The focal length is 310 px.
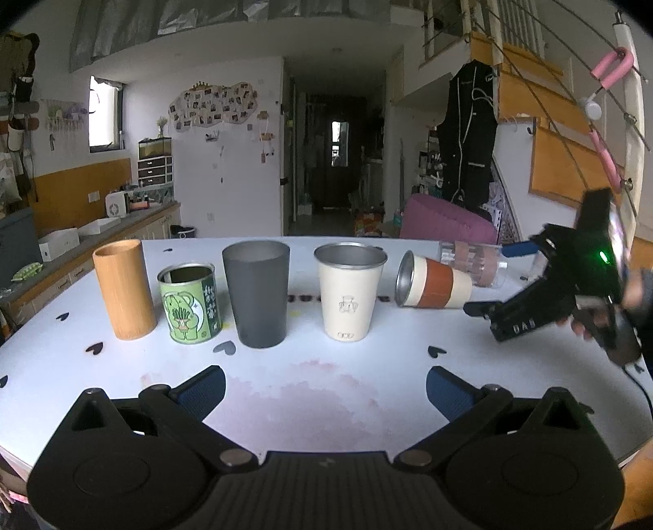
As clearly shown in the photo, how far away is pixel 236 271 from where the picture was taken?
0.967ft

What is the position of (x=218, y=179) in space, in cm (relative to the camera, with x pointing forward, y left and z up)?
(264.7, 103.3, 113.6)

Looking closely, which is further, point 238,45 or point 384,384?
point 238,45

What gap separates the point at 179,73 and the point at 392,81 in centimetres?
204.3

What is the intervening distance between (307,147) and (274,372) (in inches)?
174.40

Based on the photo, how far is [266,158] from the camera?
8.509 ft

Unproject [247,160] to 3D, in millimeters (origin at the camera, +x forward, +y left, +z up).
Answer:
(2584, 739, 1287)

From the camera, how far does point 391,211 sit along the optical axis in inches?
111.72

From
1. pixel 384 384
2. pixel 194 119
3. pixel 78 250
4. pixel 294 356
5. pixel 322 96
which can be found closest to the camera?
pixel 384 384

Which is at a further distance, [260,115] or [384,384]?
[260,115]

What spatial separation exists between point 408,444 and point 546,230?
0.890 feet

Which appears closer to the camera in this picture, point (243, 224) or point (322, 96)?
point (243, 224)

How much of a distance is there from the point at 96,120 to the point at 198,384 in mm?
3150

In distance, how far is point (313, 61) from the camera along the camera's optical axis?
2.29 metres

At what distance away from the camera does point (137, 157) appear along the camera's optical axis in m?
2.42

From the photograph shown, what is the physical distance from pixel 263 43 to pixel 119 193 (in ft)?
5.62

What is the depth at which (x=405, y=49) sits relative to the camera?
1.69 metres

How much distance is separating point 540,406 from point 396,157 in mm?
2873

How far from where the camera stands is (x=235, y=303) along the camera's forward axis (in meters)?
0.32

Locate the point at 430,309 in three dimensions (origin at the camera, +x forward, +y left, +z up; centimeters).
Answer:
(43.6, -15.6, -1.7)

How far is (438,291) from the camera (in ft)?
1.31

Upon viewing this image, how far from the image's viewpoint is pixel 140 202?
2.27 metres

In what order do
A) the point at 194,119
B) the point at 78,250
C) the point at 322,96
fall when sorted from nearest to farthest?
the point at 78,250 < the point at 194,119 < the point at 322,96
